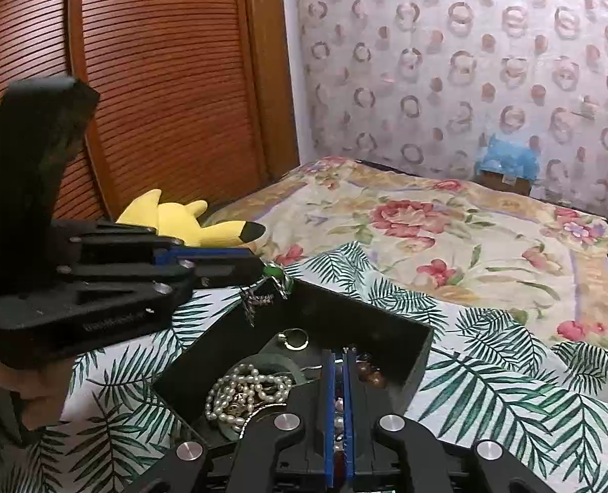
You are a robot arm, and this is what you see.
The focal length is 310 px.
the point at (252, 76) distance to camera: 46 inches
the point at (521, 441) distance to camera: 5 inches
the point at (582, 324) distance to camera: 19 inches
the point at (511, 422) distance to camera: 6 inches
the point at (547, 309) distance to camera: 21 inches
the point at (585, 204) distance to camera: 49 inches
